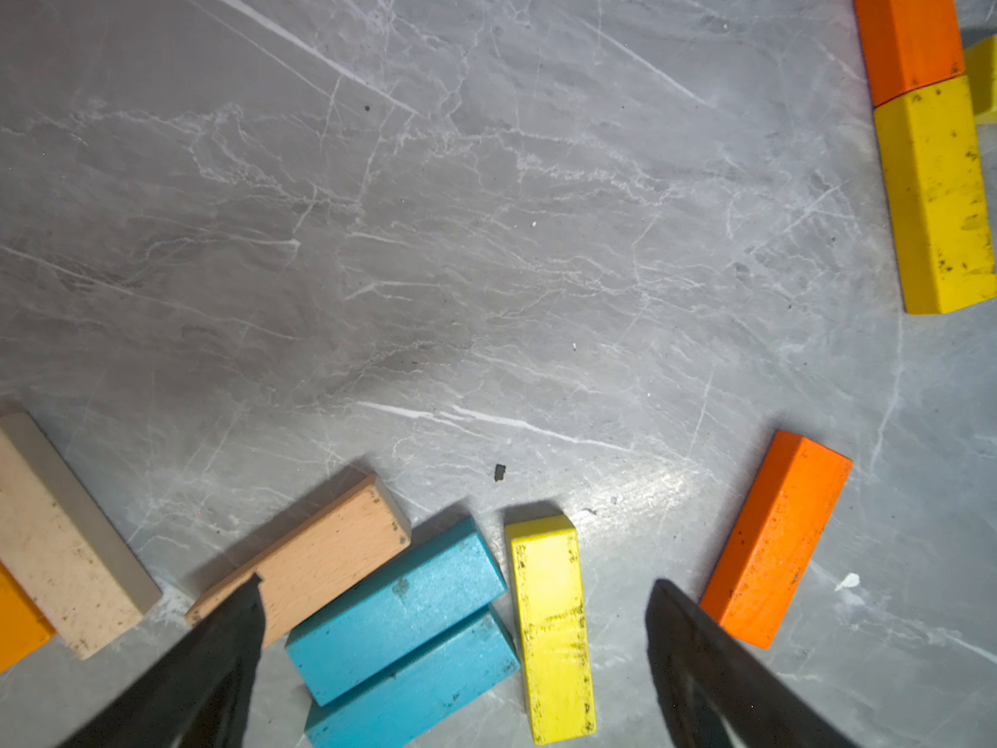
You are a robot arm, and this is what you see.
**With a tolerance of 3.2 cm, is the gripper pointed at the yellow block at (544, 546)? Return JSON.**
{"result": false}

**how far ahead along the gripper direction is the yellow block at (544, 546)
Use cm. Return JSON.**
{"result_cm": 6.3}

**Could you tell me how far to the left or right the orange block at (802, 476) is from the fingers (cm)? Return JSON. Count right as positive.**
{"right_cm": 15.2}

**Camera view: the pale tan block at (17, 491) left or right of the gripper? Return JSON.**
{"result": "left"}

